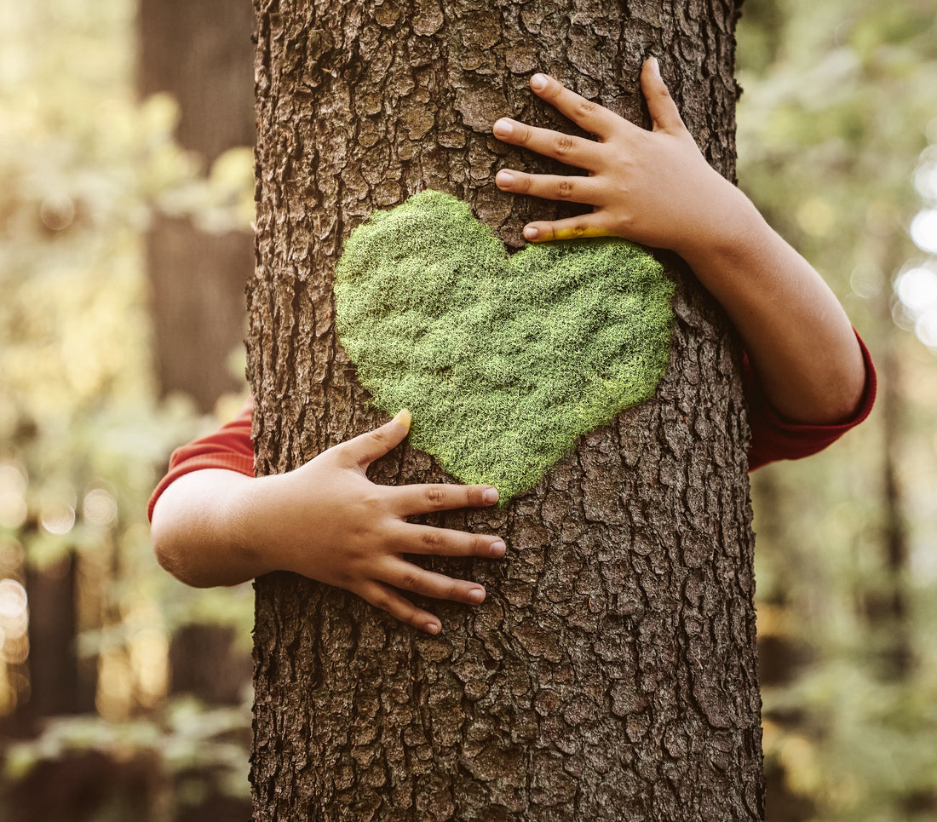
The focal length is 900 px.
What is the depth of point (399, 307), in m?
0.555
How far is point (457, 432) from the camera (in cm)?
53.8
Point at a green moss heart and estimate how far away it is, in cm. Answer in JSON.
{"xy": [497, 337], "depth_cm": 54.1}
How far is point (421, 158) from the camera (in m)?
0.555
